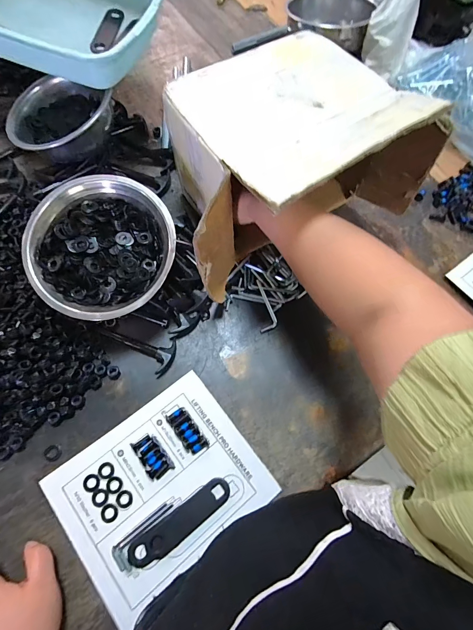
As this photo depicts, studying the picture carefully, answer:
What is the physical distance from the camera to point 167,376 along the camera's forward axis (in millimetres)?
447

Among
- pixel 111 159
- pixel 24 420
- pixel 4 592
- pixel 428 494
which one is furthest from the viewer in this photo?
pixel 111 159

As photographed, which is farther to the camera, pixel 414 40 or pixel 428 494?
pixel 414 40

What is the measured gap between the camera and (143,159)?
0.580 metres

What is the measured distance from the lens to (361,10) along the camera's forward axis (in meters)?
0.604

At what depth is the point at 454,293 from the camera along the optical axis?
520 mm

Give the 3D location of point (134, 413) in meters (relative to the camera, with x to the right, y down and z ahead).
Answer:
(-0.135, 0.130, 0.424)

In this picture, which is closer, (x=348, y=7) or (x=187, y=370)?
(x=187, y=370)

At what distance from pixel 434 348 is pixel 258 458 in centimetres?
26.6

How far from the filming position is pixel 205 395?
1.435 ft

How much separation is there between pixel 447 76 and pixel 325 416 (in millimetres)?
659

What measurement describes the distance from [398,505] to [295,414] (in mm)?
228

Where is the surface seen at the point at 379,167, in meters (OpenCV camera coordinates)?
(0.210, -0.217, 0.474)

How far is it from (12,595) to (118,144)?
632mm

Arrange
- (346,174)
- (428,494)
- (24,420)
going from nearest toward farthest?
(428,494), (24,420), (346,174)

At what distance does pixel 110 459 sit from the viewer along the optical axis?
402 millimetres

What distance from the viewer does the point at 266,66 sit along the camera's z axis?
1.348 feet

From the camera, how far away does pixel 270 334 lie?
0.479m

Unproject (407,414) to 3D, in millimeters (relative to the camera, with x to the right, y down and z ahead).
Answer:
(124, 72, 234)

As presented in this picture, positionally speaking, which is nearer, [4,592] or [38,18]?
[4,592]

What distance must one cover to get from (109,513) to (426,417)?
1.193 ft

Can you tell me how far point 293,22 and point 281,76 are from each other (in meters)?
0.314

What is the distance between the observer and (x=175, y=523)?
0.382 m
